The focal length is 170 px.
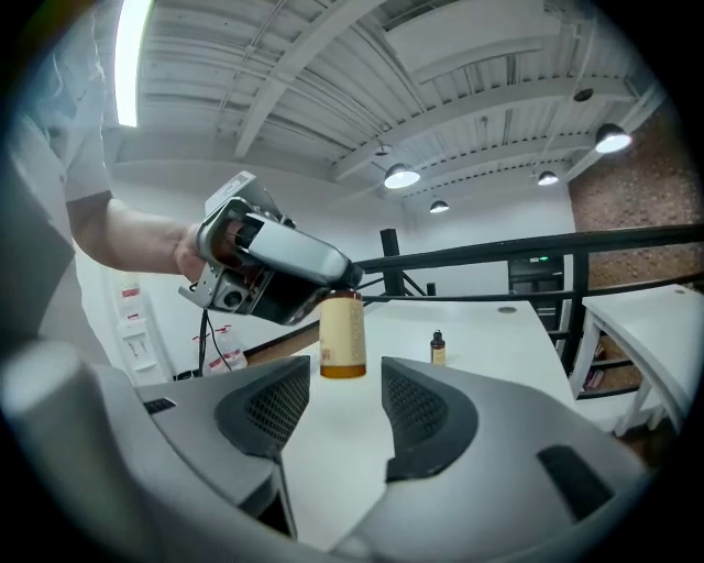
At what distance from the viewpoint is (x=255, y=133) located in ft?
4.822

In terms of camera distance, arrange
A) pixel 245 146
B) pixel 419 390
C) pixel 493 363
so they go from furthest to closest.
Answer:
pixel 245 146
pixel 493 363
pixel 419 390

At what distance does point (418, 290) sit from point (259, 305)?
285.4 cm

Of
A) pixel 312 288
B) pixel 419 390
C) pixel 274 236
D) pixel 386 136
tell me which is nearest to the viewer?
pixel 419 390

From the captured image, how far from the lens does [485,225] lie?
399.0 cm

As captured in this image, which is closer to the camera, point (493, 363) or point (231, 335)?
point (493, 363)

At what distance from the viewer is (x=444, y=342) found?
285 millimetres

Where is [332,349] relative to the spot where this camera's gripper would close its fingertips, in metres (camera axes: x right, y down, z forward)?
(-0.003, -0.010, -0.015)

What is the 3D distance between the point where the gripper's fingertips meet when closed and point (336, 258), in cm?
6.4

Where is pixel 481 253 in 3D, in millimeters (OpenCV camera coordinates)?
(536, -90, 567)

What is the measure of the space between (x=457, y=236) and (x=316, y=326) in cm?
482.0

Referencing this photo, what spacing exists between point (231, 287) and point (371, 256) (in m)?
3.901

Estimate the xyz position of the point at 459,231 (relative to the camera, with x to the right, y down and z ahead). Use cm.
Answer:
(342.3, -137.6, 452.8)

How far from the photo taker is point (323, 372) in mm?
89

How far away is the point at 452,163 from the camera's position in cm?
305.7

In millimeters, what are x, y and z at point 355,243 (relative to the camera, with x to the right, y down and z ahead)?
(141, -702, 3584)

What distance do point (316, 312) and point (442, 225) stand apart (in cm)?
469.8

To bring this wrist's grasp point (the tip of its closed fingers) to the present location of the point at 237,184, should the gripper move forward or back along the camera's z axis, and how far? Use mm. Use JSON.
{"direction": "forward", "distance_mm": 33}

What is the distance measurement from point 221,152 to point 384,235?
8.528ft

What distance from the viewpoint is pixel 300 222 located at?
8.676 ft

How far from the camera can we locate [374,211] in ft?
13.651

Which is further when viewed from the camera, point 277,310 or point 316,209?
point 316,209

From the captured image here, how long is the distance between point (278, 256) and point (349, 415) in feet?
0.880

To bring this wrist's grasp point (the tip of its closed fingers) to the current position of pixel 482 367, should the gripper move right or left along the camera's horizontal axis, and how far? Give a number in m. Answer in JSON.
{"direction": "right", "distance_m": 0.264}

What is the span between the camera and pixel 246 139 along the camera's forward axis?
1.508 meters

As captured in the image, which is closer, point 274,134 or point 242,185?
point 242,185

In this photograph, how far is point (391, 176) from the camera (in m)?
1.998
